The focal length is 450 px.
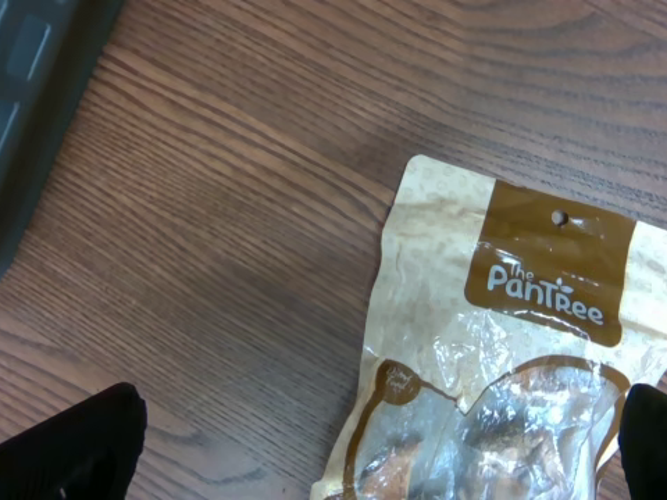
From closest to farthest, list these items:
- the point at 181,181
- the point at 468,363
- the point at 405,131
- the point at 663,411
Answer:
1. the point at 663,411
2. the point at 468,363
3. the point at 405,131
4. the point at 181,181

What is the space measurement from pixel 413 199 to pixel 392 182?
14mm

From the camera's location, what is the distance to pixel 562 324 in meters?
0.186

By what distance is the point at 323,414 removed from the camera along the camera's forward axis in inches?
9.28

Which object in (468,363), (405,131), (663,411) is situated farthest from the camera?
(405,131)

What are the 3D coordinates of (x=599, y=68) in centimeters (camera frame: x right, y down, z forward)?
(12.8, -8.7, 20.4)

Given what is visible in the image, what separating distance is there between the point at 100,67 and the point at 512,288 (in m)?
0.242

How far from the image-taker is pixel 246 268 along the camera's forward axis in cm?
24.1

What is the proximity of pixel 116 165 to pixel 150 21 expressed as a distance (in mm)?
79

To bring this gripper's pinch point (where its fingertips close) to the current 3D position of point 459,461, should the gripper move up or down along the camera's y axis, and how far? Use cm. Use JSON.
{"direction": "down", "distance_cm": 6.4}

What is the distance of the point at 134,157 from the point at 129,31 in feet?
0.221

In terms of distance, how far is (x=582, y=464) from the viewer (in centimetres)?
19.4

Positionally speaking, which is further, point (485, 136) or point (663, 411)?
point (485, 136)

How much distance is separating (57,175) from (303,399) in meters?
0.182

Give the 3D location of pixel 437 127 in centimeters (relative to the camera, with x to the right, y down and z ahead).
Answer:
(5.2, -6.1, 22.0)

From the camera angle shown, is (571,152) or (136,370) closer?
(571,152)

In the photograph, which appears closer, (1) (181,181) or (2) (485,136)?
(2) (485,136)

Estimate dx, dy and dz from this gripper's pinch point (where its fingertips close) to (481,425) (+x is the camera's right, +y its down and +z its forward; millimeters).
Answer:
(59, 46, 103)

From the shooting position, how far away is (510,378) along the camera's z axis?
0.633 ft

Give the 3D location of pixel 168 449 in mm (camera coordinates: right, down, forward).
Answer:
(-89, 109, 254)

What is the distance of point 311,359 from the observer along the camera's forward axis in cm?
23.6

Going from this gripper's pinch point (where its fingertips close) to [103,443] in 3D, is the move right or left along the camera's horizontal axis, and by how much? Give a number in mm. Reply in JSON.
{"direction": "left", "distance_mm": 47}

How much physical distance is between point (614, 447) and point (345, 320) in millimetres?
157

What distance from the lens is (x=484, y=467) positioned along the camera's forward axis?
0.199 metres

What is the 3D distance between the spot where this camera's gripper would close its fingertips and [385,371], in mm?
126

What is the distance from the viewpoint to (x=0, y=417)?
27.4 cm

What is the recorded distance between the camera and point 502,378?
194 millimetres
